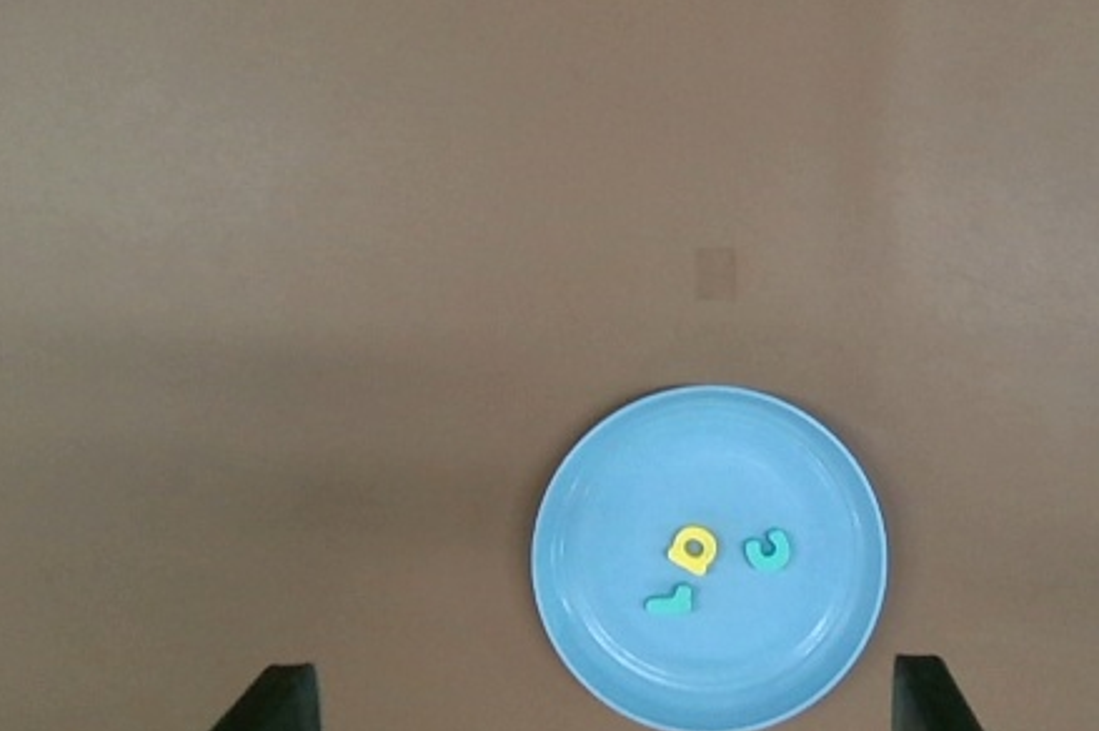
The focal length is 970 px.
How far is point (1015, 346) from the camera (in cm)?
55.8
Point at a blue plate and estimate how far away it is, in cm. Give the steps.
Pixel: (697, 644)
Edge pixels: (534, 560), (884, 560)
Apparent span = 884 - 534 = 350 px
Actual span: about 19.6 cm
Distance from the camera = focal length * actual span / apparent span = 970 * 19.6 / 350 = 54.3 cm
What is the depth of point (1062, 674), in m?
0.565
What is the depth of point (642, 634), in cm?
56.1
